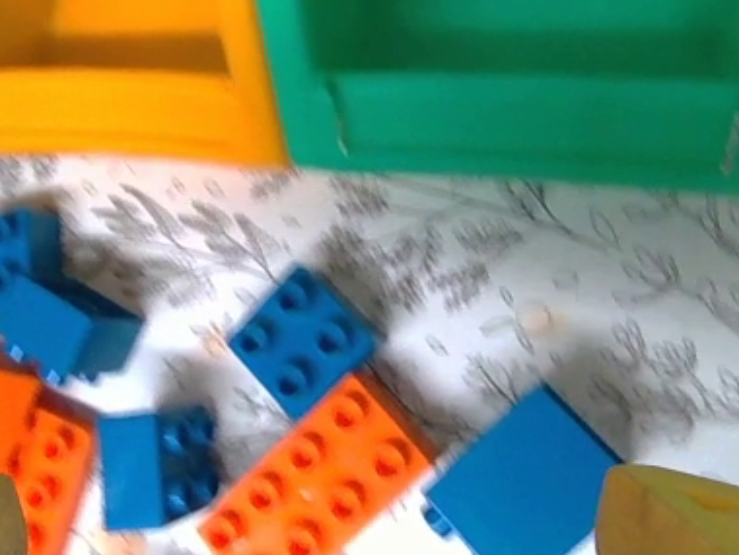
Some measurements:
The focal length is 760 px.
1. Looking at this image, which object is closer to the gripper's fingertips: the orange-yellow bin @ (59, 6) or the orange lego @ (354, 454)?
orange lego
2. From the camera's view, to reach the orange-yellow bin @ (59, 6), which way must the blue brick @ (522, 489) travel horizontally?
left
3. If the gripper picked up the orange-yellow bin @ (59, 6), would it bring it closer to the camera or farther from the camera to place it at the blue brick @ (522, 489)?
closer
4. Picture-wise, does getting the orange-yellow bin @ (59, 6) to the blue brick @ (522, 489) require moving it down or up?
down
